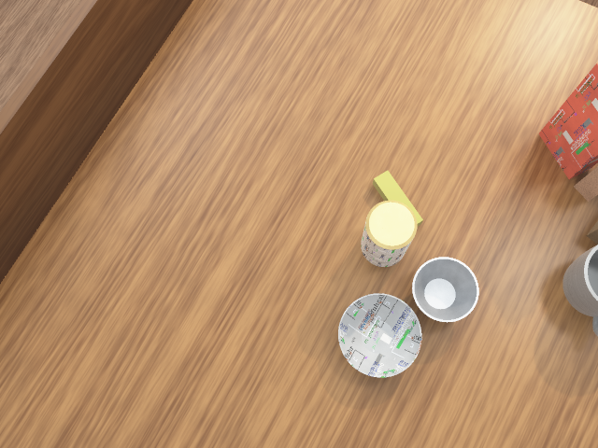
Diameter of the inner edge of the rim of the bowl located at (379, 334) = 11 cm
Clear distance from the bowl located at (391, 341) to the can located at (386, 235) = 4 cm
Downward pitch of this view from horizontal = 74°
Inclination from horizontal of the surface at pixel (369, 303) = 49°
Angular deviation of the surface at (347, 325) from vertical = 40°
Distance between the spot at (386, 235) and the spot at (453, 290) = 16 cm
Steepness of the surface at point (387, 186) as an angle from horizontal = 1°
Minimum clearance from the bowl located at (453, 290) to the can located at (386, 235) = 3 cm
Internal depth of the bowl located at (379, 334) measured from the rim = 3 cm
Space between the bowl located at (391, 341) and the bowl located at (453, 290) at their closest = 1 cm
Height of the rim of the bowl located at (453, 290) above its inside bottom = 4 cm
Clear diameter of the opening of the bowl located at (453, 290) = 8 cm
